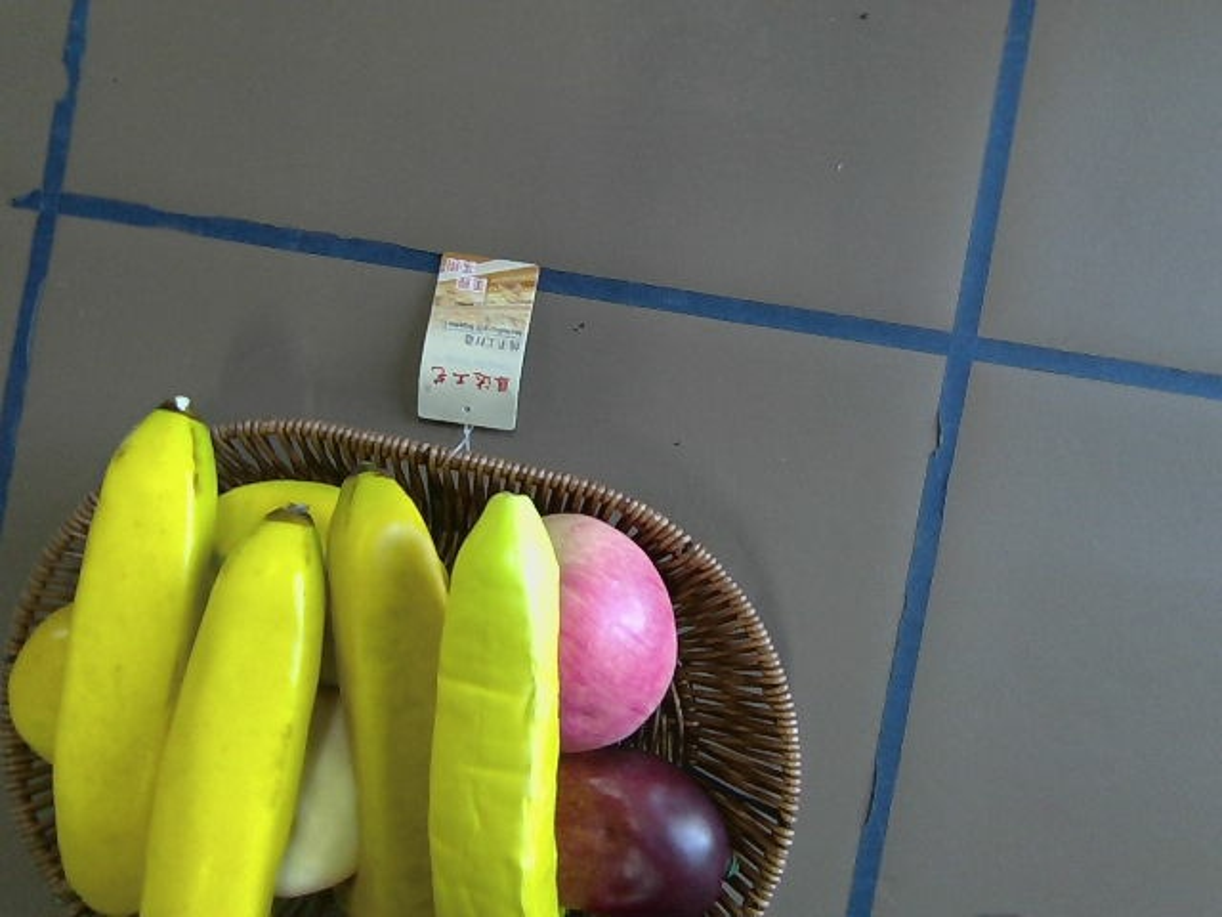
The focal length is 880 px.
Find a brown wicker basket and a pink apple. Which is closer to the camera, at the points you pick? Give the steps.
Brown wicker basket: at (728, 725), depth ≈ 35.0 cm
Pink apple: at (617, 616), depth ≈ 29.2 cm
Depths: 29.2 < 35.0
Closer: pink apple
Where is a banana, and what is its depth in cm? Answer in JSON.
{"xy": [142, 583], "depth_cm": 28.1}
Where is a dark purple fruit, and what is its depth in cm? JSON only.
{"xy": [642, 841], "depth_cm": 31.3}
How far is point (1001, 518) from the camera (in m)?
0.367
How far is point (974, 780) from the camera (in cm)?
36.9
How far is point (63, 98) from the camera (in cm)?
38.8
